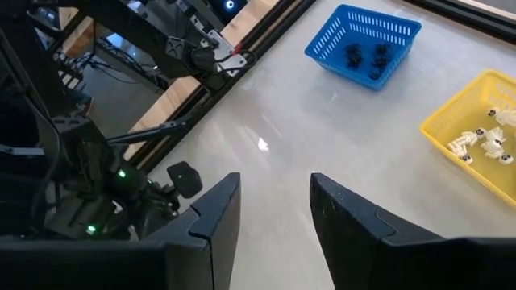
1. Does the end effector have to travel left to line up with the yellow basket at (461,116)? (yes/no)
no
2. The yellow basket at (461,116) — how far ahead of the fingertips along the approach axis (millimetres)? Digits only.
253
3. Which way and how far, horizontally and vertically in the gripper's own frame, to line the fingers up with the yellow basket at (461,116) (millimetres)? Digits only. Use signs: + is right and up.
(270, -33)
